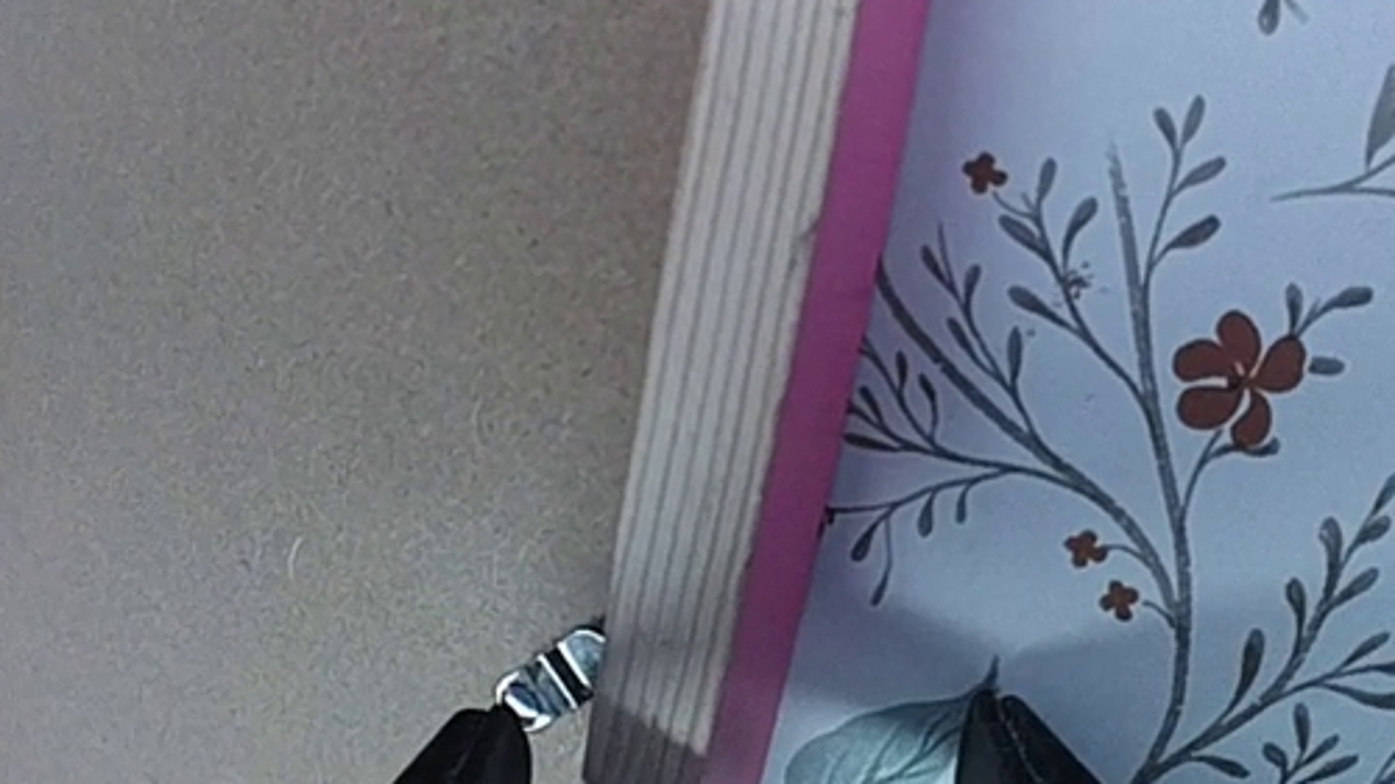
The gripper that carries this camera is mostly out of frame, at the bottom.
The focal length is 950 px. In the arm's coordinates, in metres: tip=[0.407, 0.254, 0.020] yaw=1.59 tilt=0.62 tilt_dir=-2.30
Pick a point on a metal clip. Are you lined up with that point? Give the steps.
Metal clip: at (556, 682)
Where the gripper would land, going straight down: (742, 747)
Error right in the image ~ -0.028 m
Error up in the image ~ 0.001 m
Image right, in the arm's axes = (cos(yaw), sin(yaw)) = (cos(1.59), sin(1.59)) = (-0.019, 1.000)
Image up, in the arm's axes = (-sin(yaw), cos(yaw)) = (-1.000, -0.019)
Move = error right * image right + error up * image up = -0.028 * (-0.019, 1.000) + 0.001 * (-1.000, -0.019) = (0.000, -0.028) m
Goal = tip + move = (0.407, 0.254) + (0.000, -0.028) = (0.407, 0.226) m
Length of the move = sqrt(0.000**2 + (-0.028)**2) = 0.028 m
Lined up (within 0.02 m)? 0.028 >= 0.02, so no
